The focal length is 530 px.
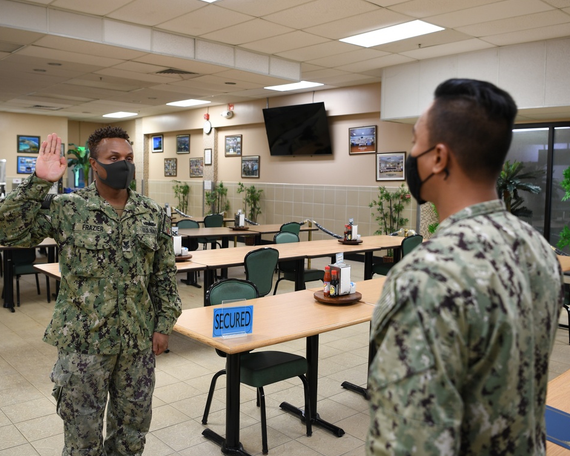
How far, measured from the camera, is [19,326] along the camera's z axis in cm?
549

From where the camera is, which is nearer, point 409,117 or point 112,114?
point 409,117

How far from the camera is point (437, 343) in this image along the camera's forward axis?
894mm

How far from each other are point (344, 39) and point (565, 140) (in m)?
3.74

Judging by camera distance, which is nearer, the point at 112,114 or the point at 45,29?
the point at 45,29

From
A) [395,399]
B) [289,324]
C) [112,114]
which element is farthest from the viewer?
[112,114]

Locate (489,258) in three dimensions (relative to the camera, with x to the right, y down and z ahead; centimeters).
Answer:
(36, 5, 95)

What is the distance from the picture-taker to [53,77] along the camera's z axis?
30.4ft

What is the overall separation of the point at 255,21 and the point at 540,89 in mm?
3794

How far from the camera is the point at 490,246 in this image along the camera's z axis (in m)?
0.96

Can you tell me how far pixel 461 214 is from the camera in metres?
1.03

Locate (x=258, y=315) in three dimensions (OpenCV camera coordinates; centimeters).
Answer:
(-16, 54, 328)

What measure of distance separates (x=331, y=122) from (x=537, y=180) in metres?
4.24

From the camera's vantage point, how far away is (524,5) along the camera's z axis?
5.60 m

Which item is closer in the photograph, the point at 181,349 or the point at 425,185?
the point at 425,185

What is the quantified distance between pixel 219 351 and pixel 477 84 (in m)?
2.56

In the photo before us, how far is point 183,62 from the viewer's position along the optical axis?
7.54 meters

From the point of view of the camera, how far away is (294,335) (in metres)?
2.84

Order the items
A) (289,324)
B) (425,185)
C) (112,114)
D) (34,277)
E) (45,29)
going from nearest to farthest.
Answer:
(425,185), (289,324), (45,29), (34,277), (112,114)

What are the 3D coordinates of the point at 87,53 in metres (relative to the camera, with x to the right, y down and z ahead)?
(-2.66, -2.35, 7.18)

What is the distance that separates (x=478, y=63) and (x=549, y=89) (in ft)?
3.60

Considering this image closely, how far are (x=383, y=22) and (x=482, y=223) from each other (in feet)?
19.1

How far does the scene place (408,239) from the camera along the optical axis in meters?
6.64
